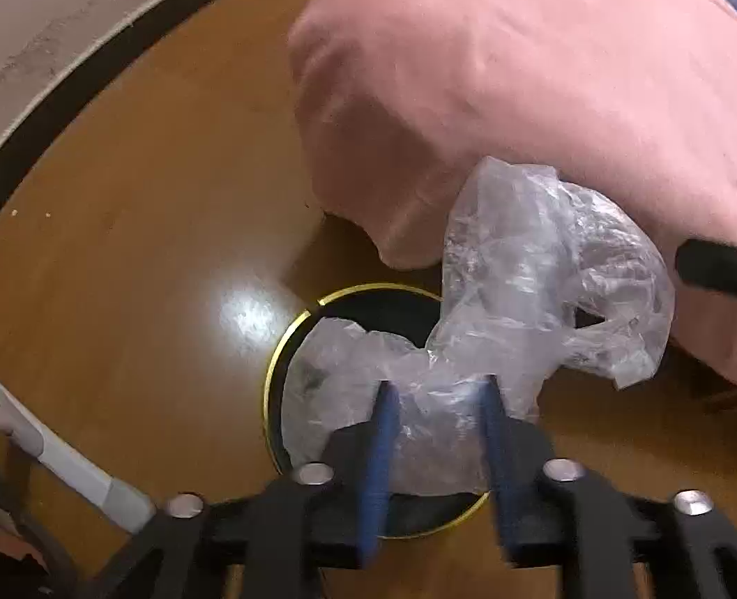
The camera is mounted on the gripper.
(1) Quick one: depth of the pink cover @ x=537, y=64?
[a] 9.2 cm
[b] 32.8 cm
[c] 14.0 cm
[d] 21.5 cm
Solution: [b] 32.8 cm
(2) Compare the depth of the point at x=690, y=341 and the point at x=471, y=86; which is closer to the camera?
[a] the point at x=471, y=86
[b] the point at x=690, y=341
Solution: [a] the point at x=471, y=86
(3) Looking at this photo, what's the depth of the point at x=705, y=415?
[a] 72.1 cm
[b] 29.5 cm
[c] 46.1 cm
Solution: [a] 72.1 cm
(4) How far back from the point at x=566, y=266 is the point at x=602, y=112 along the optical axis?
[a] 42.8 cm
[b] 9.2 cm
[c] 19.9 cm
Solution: [c] 19.9 cm
